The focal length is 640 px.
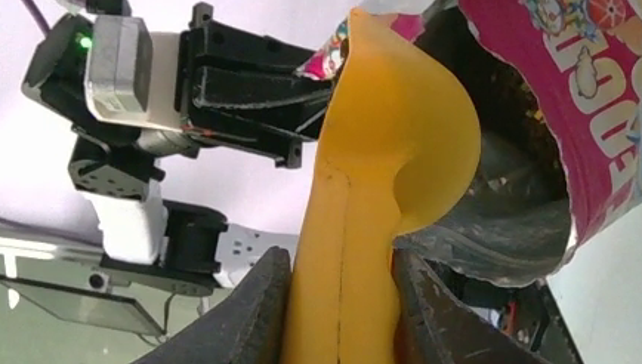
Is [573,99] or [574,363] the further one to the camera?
[574,363]

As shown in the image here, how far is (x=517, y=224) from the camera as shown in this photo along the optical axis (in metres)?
0.301

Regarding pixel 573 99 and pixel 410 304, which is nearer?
pixel 410 304

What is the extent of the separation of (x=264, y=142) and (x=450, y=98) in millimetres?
246

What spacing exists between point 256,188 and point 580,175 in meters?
0.810

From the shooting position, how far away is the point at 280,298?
11.0 centimetres

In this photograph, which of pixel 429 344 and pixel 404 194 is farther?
pixel 404 194

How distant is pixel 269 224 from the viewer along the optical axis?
107.2cm

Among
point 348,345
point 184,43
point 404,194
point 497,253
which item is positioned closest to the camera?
point 348,345

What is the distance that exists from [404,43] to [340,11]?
0.735 m

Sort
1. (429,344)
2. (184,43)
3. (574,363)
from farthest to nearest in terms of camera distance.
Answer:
1. (574,363)
2. (184,43)
3. (429,344)

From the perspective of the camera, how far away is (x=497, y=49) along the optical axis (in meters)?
0.251

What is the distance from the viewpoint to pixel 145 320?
103.7 cm

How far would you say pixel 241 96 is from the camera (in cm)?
37.5

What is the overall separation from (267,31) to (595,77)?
68.5 cm

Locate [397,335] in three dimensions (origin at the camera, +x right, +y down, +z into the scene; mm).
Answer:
(13, 26, 110)

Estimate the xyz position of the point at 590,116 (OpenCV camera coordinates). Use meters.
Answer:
(0.116, -0.028, 0.269)

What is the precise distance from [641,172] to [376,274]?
0.739 ft

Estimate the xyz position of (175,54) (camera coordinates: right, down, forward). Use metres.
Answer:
(-0.086, -0.076, 0.379)

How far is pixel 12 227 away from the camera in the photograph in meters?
1.059

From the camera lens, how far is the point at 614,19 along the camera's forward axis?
281 millimetres

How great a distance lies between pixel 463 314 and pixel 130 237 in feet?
1.922

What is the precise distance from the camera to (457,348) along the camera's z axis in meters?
0.084
